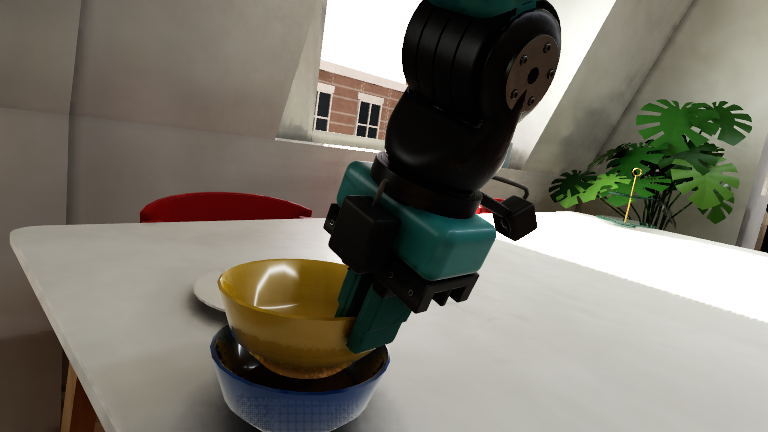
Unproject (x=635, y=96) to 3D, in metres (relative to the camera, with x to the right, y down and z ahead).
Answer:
(1.784, -0.847, 3.144)

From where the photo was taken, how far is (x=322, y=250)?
900 mm

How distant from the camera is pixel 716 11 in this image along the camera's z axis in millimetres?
2816

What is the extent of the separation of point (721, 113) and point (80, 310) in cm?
302.5

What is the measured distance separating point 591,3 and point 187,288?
2691 millimetres

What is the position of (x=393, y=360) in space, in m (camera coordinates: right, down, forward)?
(0.010, 0.160, 0.489)

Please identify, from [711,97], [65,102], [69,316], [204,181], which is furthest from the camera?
[711,97]

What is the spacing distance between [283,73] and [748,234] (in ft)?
11.651

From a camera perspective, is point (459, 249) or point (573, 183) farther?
point (573, 183)

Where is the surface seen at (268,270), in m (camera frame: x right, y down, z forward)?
(-0.105, 0.049, 0.401)

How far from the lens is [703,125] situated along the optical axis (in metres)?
2.416

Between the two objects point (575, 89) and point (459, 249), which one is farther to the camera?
point (575, 89)

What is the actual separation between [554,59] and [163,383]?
39.4cm

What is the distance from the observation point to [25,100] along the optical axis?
1.084 meters

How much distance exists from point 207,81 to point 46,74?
0.406m

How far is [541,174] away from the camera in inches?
117.32

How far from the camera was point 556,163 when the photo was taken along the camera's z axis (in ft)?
9.936

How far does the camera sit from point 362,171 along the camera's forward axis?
0.908ft

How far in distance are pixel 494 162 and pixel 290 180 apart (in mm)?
1529

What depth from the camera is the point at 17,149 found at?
1.100 metres

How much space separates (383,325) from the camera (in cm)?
29.3

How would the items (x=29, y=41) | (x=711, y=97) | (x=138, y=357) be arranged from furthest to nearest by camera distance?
1. (x=711, y=97)
2. (x=29, y=41)
3. (x=138, y=357)

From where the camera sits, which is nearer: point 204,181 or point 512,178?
point 204,181
